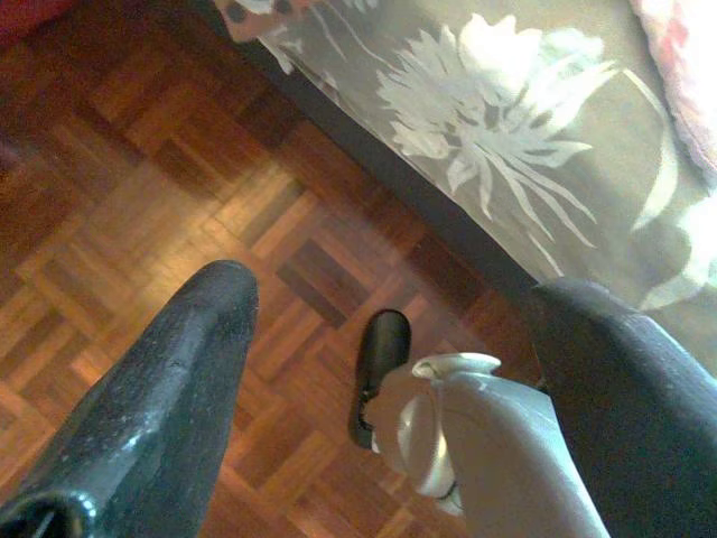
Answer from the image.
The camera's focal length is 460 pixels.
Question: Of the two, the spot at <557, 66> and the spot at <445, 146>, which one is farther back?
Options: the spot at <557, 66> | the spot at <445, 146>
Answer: the spot at <445, 146>

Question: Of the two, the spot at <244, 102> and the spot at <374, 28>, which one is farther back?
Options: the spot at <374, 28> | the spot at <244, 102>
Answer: the spot at <244, 102>

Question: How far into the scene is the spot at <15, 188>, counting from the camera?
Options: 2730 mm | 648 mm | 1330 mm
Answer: 648 mm

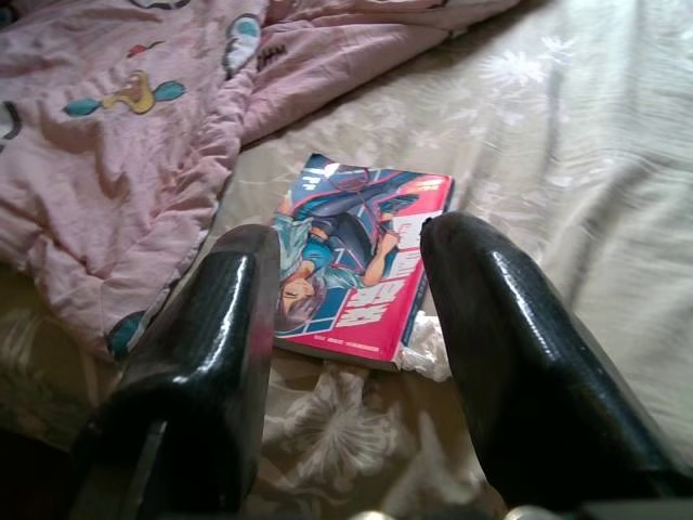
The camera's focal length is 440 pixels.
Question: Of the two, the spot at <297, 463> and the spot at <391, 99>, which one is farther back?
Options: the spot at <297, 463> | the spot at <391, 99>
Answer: the spot at <391, 99>

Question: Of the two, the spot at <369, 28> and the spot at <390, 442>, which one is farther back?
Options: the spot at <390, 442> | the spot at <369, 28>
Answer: the spot at <369, 28>

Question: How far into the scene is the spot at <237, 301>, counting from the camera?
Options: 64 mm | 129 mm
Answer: 64 mm

